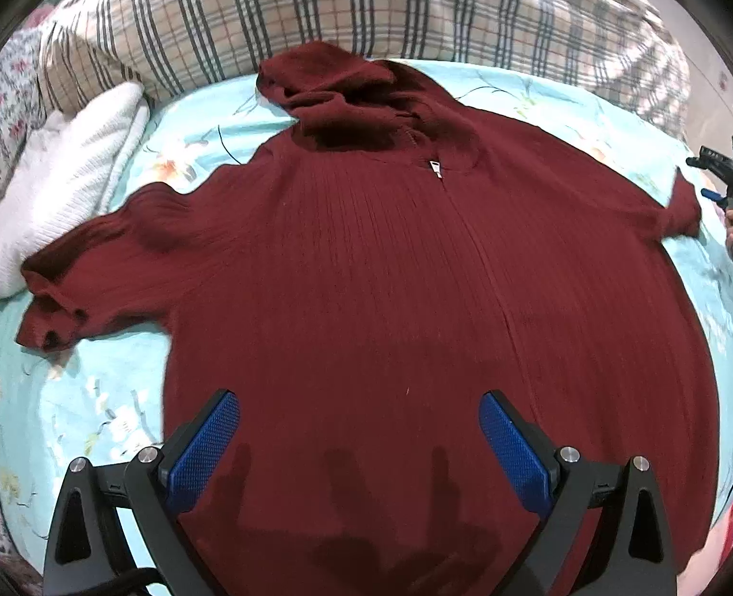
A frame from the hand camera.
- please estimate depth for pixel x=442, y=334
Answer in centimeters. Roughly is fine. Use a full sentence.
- The estimated depth of pixel x=442, y=334 from the camera is 18cm.
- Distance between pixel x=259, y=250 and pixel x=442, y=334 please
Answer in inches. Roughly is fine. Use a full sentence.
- The Euclidean distance from pixel x=259, y=250 to pixel x=442, y=334 measures 6in.
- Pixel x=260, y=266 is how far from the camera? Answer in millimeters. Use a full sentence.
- From where the picture was taken, pixel x=260, y=266 is about 218mm away.
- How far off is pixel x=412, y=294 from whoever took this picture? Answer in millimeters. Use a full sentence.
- From the lens, pixel x=412, y=294 is about 192mm away.
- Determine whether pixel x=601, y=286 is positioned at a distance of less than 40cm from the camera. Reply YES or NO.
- YES
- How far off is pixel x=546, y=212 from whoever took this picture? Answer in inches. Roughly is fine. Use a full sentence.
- From where the picture was taken, pixel x=546, y=212 is about 10in away.
